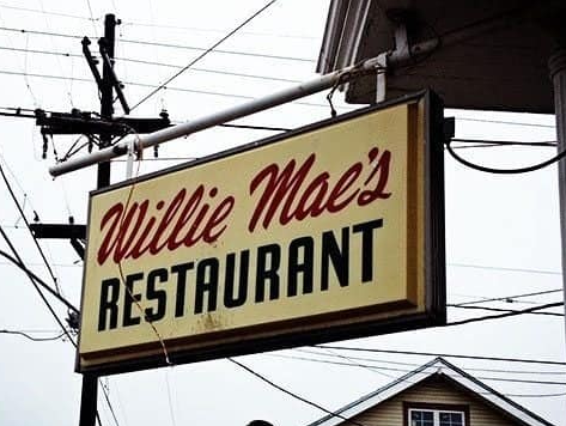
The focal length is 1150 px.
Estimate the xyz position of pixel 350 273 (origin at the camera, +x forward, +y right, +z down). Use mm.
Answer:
(4439, 258, 232)

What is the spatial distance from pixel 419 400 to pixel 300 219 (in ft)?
58.6

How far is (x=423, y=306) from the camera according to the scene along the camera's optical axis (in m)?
4.24

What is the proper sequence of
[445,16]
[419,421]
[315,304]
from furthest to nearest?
[419,421]
[445,16]
[315,304]

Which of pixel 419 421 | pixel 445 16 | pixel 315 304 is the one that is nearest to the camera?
pixel 315 304

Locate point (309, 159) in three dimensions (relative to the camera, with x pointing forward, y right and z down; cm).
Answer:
(485, 11, -22)

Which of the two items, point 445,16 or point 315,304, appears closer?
point 315,304

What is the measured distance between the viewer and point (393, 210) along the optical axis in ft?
14.5

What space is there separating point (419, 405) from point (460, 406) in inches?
30.5

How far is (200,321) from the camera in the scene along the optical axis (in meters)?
4.79

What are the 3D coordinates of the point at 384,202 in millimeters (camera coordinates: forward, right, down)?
(4470, 394, -39)

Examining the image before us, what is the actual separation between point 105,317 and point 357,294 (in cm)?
136

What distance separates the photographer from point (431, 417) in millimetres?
21993

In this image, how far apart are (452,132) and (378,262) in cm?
72

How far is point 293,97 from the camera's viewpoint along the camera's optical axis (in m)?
5.33

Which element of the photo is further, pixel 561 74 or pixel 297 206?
pixel 561 74

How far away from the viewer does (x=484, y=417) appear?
22.0 meters

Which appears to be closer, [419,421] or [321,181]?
[321,181]

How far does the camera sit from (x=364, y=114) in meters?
4.73

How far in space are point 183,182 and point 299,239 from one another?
79 centimetres

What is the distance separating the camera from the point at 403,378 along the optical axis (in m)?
21.7

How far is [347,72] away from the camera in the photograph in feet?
17.1

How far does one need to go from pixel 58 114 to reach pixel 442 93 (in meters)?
9.38
